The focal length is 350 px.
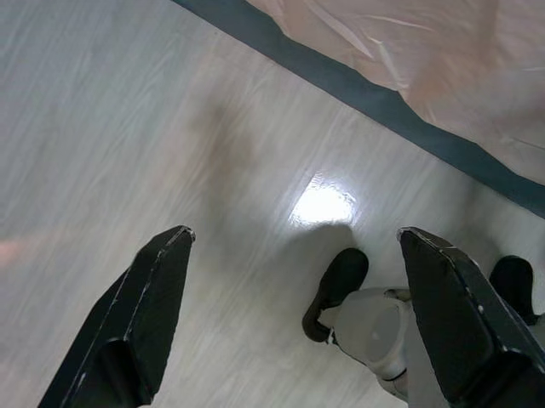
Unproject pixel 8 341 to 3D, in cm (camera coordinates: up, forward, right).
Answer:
(-27.9, 69.1, -53.3)

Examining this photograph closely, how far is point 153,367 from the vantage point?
0.256 feet

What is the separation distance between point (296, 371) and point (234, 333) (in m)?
0.137

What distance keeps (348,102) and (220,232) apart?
335 millimetres

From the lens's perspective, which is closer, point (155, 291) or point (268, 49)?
point (155, 291)

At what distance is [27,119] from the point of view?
68.4cm

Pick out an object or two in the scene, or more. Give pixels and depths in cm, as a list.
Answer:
- pale wood-look floor (129, 127): 66.4 cm

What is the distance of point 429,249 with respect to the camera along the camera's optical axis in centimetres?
9.2

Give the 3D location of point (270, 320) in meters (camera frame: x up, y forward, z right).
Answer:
(-0.222, 0.652, -0.008)

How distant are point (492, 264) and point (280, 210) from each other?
0.402 m

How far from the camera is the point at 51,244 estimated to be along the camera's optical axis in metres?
0.698

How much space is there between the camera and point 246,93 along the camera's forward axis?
25.26 inches

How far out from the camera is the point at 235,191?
64.7 cm

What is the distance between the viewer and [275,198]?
2.112ft

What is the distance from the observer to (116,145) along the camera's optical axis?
0.668 m

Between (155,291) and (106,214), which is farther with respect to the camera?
(106,214)

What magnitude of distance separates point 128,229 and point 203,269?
17.2 cm
